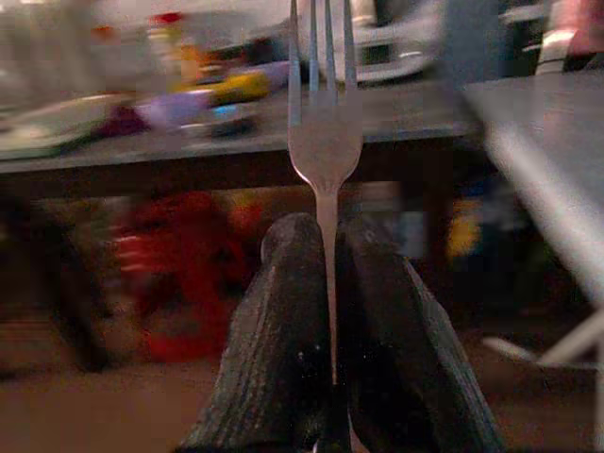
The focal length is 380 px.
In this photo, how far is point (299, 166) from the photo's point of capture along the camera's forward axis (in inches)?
4.33

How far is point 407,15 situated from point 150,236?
81.6cm

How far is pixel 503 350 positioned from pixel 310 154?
111.7cm

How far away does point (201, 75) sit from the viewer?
1.11m

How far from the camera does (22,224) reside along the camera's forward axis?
0.95 metres

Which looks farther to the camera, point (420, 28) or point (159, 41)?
point (159, 41)

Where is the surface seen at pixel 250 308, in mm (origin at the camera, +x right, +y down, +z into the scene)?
(-9, 15, 65)

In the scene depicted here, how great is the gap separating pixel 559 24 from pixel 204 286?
96.3 cm

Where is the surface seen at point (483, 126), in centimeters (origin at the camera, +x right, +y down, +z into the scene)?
(27.2, -14.2, 57.1)

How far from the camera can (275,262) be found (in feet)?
0.24

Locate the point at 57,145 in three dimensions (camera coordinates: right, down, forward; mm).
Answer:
(-514, -159, 796)

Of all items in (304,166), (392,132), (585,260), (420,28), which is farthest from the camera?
(420,28)

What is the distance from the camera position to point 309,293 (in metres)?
0.07

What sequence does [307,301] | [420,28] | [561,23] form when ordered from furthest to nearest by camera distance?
[420,28] → [561,23] → [307,301]

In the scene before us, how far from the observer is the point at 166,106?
0.76 metres

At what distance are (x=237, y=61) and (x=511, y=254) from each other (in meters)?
0.93

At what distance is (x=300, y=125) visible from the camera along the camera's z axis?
4.63 inches

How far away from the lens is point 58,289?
104.9 centimetres

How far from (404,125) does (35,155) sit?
75.3cm

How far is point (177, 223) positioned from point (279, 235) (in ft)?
3.11

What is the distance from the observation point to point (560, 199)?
319mm

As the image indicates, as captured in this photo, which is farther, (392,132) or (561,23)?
(561,23)

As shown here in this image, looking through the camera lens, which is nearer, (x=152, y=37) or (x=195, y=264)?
(x=195, y=264)
